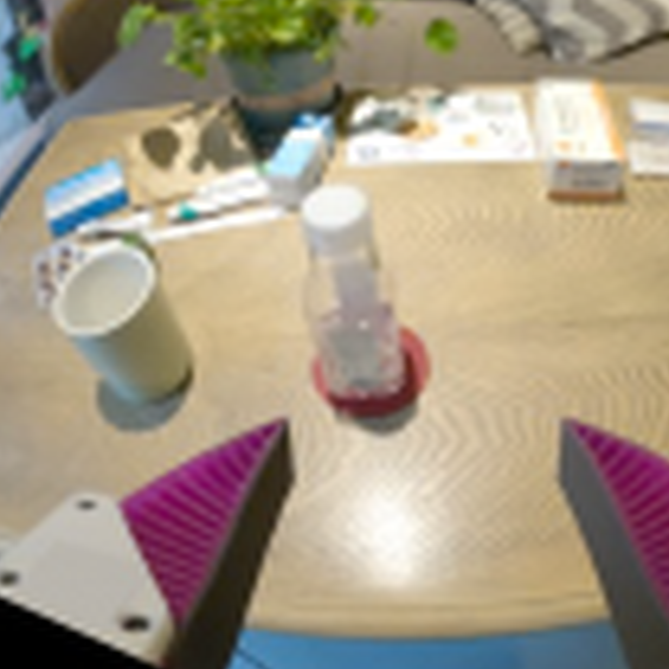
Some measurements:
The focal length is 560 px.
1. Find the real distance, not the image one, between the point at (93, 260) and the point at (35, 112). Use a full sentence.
The point at (93, 260) and the point at (35, 112) are 1382 mm apart.
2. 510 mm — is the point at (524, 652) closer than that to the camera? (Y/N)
N
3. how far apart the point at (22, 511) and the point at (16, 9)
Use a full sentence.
A string stretched from the point at (22, 511) to the point at (16, 9) would measure 1499 mm.
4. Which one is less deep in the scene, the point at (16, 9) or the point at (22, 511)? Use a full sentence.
Comparing the point at (16, 9) with the point at (22, 511), the nearer to the camera is the point at (22, 511).
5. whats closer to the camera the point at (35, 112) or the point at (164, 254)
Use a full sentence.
Depth-wise, of the point at (35, 112) and the point at (164, 254), the nearer is the point at (164, 254).
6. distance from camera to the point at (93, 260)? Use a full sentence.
The distance from the camera to the point at (93, 260) is 410 mm.
